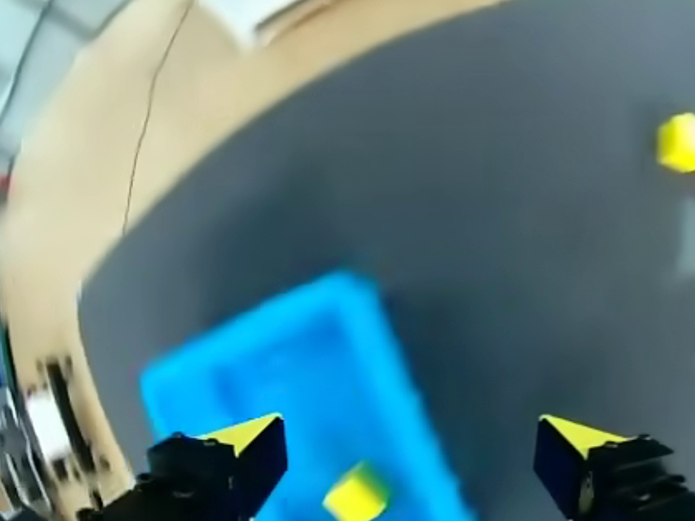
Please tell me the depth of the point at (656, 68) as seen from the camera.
176 mm
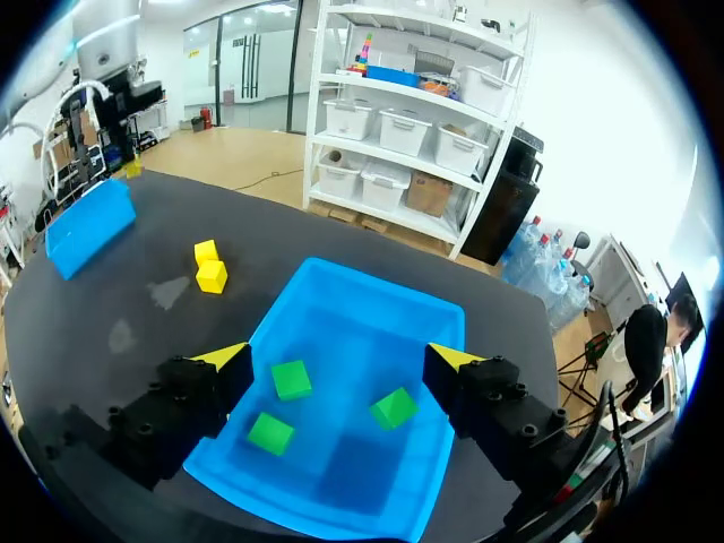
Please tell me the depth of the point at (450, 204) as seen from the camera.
1554 mm
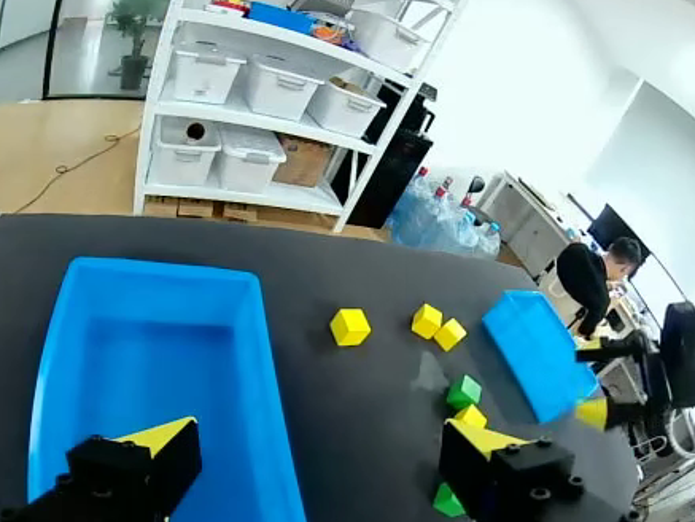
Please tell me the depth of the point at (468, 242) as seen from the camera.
1823 mm
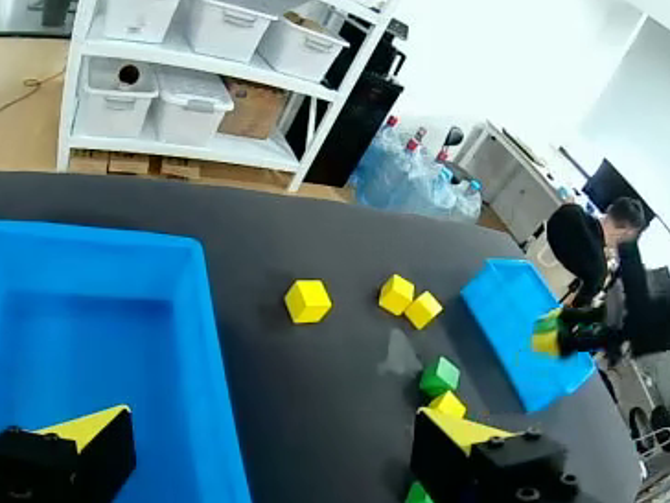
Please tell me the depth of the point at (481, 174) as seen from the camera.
3055 mm
